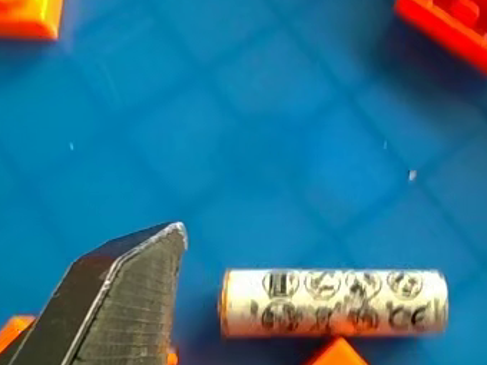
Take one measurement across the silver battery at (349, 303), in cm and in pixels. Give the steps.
Real size ≈ 4.7 cm
Opposite edges: (219, 303), (449, 303)
Apparent size = 449 − 219 = 230 px
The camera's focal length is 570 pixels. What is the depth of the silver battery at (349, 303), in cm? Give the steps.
Distance from the camera = focal length × real size / apparent size = 570 × 4.7 / 230 = 11.6 cm
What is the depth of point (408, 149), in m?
0.139
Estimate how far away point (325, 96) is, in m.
0.140
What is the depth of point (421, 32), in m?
0.146
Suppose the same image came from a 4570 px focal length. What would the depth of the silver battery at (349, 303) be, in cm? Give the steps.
Distance from the camera = focal length × real size / apparent size = 4570 × 4.7 / 230 = 93.4 cm
